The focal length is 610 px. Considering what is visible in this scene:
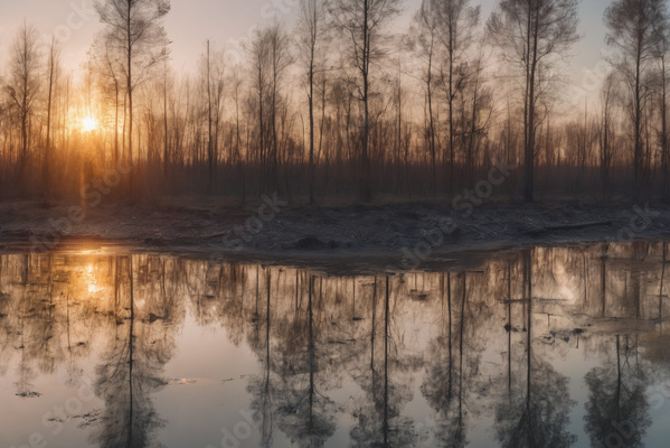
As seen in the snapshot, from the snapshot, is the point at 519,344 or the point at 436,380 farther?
the point at 519,344

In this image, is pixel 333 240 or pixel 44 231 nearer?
pixel 333 240

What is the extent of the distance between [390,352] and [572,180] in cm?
6335

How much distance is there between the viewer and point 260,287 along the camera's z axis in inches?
573

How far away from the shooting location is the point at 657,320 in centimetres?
1100

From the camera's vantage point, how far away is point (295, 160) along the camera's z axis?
53640 millimetres

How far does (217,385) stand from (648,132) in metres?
57.1

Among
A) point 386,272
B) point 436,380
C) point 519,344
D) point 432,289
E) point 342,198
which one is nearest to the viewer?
point 436,380

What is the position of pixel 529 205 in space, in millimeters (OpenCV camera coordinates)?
(9574, -866, 30491)

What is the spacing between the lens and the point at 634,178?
37951mm

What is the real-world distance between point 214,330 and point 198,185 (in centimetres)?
5088

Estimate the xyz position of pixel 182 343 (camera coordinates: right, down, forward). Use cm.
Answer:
(-239, 188, 954)

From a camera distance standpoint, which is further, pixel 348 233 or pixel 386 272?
pixel 348 233

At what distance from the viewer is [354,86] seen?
28.9m

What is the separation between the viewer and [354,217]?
2553 cm

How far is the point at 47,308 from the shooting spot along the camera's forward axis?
11.9 m

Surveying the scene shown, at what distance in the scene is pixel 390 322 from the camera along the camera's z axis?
1084 centimetres

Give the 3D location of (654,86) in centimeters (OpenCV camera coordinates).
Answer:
(2015, -857, 3957)

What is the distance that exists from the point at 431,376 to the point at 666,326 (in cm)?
521

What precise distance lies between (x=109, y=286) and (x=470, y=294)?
853 cm

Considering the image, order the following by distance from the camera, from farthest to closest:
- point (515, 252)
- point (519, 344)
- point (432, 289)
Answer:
point (515, 252) → point (432, 289) → point (519, 344)

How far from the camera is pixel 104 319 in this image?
11.0 metres

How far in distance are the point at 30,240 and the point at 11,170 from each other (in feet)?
118
